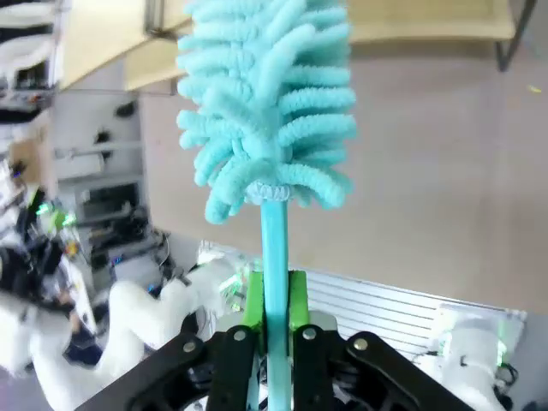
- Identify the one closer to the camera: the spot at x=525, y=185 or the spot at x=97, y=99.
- the spot at x=525, y=185
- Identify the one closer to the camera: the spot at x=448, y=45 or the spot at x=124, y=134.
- the spot at x=448, y=45
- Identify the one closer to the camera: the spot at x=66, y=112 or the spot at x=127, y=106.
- the spot at x=127, y=106
